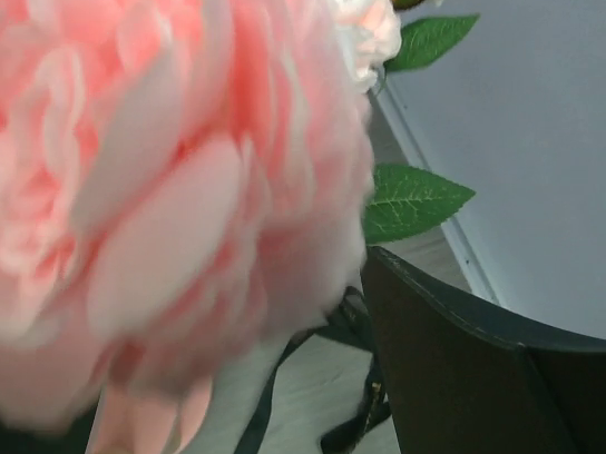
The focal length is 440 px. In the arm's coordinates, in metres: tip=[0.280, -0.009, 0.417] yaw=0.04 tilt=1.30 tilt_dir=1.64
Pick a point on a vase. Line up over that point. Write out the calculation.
Vase: pixel (142, 432)
Where the gripper would land: (285, 355)
Error right in the picture ≈ -0.098 m
Error up in the picture ≈ -0.070 m
Picture right, in the arm's axes = (cos(yaw), sin(yaw)) = (cos(0.04), sin(0.04)) = (0.999, 0.040)
Picture up, in the arm's axes = (-sin(yaw), cos(yaw)) = (-0.040, 0.999)
Move = error right × picture right + error up × picture up = -0.098 × (0.999, 0.040) + (-0.070) × (-0.040, 0.999) = (-0.095, -0.074) m
New position = tip + move = (0.280, -0.009) + (-0.095, -0.074) = (0.185, -0.083) m
Distance to move = √((-0.095)² + (-0.074)²) = 0.120 m
Lined up before moving (within 0.02 m)? 0.120 ≥ 0.02, so no
